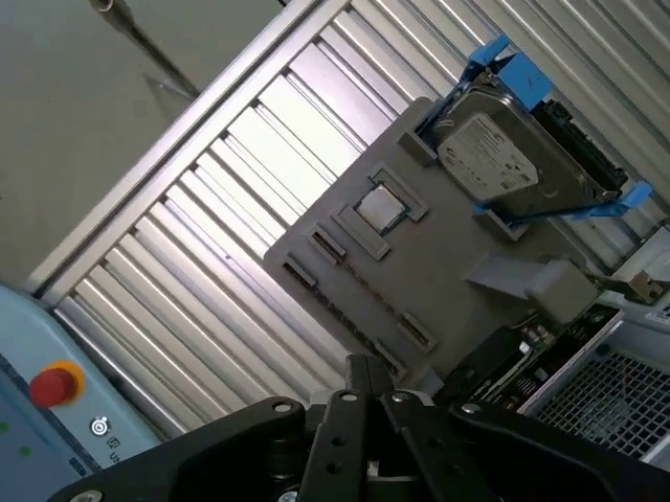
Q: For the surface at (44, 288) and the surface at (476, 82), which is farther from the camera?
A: The surface at (44, 288) is further away.
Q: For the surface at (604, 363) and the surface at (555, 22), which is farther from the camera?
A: The surface at (555, 22) is further away.
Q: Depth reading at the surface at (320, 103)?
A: The camera is 36.7cm from the surface at (320, 103).
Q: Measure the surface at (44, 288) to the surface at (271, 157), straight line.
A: approx 23.7cm
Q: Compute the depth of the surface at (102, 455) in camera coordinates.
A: 34.7cm or so.
